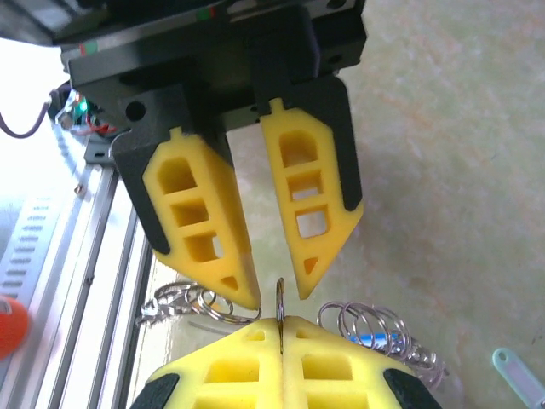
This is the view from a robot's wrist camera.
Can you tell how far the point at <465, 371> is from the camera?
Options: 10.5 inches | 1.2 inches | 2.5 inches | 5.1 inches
10.5 inches
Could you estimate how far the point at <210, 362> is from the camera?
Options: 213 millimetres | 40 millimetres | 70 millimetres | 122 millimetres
70 millimetres
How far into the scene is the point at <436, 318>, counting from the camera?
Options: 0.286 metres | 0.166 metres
0.286 metres
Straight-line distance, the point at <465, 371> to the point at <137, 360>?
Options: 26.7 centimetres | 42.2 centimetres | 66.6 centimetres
26.7 centimetres
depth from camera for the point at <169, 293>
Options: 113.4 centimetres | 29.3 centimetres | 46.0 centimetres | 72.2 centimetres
29.3 centimetres
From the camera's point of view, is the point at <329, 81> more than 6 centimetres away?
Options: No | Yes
Yes
